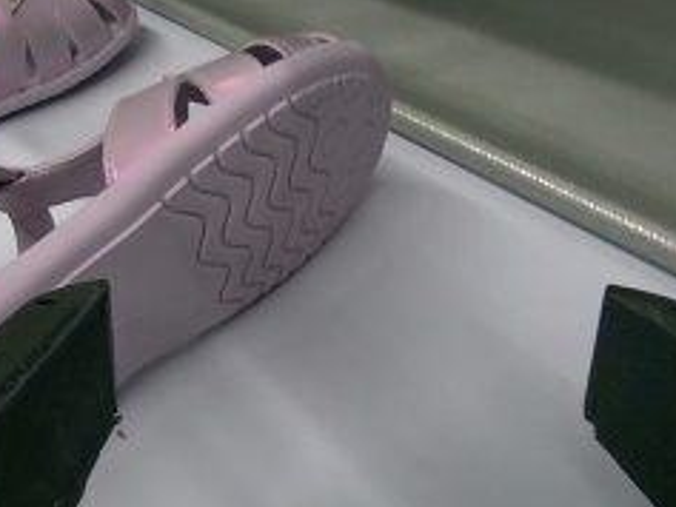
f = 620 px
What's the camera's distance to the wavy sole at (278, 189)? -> approx. 15.3 centimetres
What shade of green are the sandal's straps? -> Pink
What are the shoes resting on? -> They are on a smooth, pale white or grey surface.
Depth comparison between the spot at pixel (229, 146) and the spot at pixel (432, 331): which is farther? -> the spot at pixel (432, 331)
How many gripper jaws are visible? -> Two jaws
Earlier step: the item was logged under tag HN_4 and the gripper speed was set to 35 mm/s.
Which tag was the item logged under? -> The item was logged under tag HN_4.
